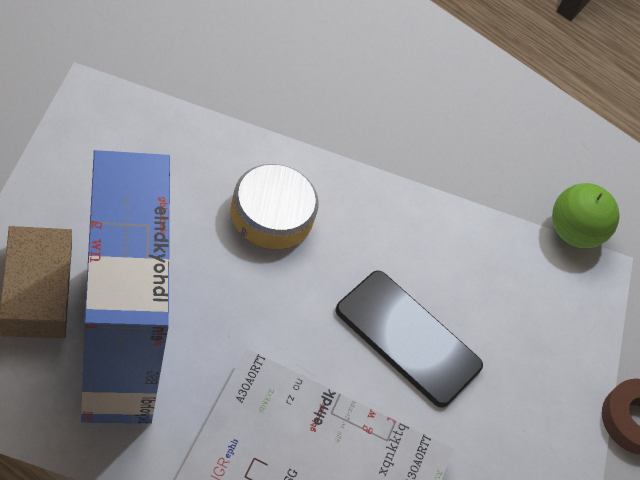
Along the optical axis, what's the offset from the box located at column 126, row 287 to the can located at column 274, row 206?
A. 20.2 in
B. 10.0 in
B
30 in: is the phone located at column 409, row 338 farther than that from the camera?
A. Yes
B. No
A
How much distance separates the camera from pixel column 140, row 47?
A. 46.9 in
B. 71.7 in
A
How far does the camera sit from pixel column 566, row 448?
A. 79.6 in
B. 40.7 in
B
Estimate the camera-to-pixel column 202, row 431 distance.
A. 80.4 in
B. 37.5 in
B
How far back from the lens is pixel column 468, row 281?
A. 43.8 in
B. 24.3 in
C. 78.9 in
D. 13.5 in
A
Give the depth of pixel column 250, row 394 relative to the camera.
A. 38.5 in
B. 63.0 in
A
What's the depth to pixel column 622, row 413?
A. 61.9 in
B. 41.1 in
B
